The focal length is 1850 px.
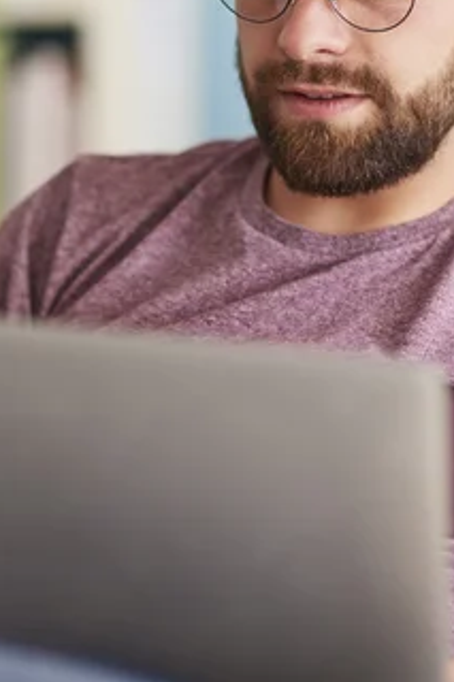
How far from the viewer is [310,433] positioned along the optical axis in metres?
0.70

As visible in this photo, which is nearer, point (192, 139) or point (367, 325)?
point (367, 325)

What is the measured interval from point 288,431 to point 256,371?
26 mm

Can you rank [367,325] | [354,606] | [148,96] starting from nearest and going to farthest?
[354,606] < [367,325] < [148,96]

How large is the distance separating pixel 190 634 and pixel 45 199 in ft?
2.76

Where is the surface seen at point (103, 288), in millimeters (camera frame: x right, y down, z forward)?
(-95, -40, 1424)

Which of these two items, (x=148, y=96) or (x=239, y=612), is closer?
(x=239, y=612)

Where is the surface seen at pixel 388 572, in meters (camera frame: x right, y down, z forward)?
(0.06, 0.09, 0.71)

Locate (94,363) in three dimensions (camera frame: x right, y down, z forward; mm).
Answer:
(-52, 9, 734)

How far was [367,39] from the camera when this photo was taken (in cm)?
133

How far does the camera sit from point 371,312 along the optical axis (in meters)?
1.31

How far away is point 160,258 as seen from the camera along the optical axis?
1434 millimetres

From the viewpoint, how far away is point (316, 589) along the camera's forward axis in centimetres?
72

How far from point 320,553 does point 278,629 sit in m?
0.04

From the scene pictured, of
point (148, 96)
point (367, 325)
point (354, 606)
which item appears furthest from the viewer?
point (148, 96)

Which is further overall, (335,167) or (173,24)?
(173,24)

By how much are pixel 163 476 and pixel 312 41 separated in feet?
2.12

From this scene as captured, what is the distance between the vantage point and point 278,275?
137 cm

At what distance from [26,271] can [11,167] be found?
1537mm

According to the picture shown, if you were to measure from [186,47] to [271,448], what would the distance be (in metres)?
2.53

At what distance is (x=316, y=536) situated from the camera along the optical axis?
72 centimetres

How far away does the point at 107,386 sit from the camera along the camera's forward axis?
2.41ft

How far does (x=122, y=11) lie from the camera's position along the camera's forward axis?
297 centimetres
